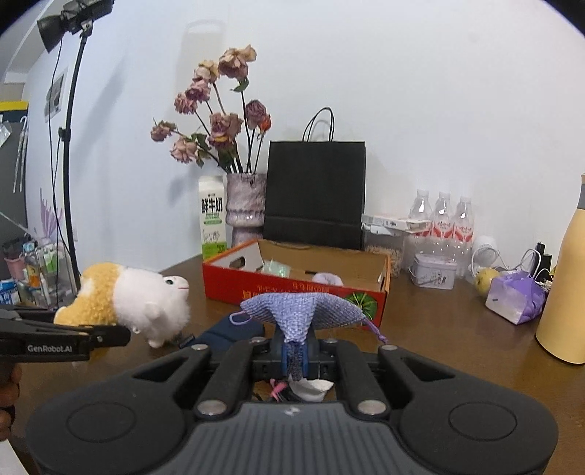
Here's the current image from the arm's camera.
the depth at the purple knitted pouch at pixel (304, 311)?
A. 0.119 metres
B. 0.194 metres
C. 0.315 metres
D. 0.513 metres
A. 0.119 metres
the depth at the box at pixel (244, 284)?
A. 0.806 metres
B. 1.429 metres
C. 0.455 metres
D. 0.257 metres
C. 0.455 metres
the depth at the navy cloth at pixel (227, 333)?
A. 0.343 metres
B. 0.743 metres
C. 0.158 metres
A. 0.343 metres
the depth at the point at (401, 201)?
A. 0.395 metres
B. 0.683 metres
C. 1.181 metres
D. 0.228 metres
B. 0.683 metres
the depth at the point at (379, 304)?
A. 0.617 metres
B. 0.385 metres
B. 0.385 metres
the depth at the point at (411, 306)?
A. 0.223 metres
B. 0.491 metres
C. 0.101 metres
B. 0.491 metres
